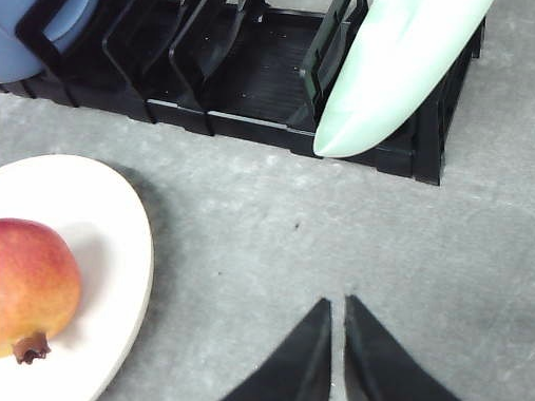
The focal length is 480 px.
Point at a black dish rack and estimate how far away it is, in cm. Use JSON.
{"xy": [247, 69], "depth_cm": 36.6}
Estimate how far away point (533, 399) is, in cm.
23.1
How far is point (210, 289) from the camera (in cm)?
29.2
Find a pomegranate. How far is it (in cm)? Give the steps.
Pixel: (36, 273)
Endpoints: (35, 221), (36, 356)
Apparent span = √((36 − 35)² + (356 − 221)²) = 135 px
Physical span ≈ 7.5 cm
Depth = focal length × physical span ÷ apparent span = 480 × 7.5 ÷ 135 = 26.7 cm
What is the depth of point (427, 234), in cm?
28.0
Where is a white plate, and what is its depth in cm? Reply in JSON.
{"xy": [73, 194], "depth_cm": 34.3}
